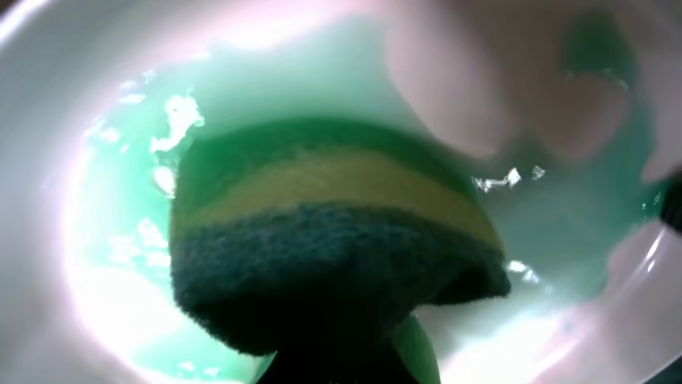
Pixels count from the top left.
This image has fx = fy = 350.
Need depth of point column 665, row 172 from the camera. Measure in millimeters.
91 millimeters.
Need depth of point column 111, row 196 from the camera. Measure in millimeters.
77 millimeters.
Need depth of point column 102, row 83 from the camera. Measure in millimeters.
64 millimeters.
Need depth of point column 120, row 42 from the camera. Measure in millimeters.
60 millimeters.
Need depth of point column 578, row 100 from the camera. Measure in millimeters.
79 millimeters.
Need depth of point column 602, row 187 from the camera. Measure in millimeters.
93 millimeters.
